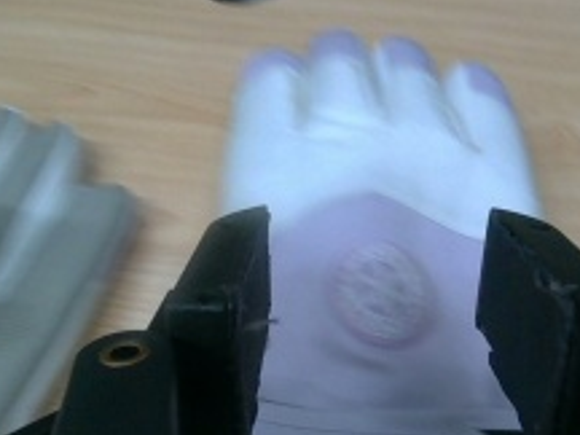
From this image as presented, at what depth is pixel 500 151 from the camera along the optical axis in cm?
19.1

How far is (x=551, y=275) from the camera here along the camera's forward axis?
7.6cm

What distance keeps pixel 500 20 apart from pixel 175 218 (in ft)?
0.616

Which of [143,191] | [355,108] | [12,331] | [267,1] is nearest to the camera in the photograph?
[12,331]

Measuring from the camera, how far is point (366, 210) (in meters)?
0.171

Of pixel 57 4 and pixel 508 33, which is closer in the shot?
pixel 508 33

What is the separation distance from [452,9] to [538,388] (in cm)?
25.9

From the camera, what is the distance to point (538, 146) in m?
0.234

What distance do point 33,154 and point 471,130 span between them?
0.536 feet

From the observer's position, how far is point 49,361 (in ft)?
0.588

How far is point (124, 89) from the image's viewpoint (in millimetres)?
279

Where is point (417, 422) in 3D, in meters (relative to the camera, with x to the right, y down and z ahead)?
(0.030, 0.049, 0.136)

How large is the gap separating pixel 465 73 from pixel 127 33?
0.588ft

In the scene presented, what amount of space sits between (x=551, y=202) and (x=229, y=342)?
0.180 metres

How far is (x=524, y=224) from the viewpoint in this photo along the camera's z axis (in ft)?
0.304

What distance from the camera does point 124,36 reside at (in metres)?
0.307

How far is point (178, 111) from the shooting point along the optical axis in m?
0.267

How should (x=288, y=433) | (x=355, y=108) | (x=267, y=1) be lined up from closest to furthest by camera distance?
(x=288, y=433) < (x=355, y=108) < (x=267, y=1)

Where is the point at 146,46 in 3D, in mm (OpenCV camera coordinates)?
(-72, -86, 299)

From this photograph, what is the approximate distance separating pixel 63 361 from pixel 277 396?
7.8 cm

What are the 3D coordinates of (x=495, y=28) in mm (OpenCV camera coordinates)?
(101, -93, 283)

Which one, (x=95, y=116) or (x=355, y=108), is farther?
(x=95, y=116)

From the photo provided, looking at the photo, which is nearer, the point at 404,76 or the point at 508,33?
the point at 404,76
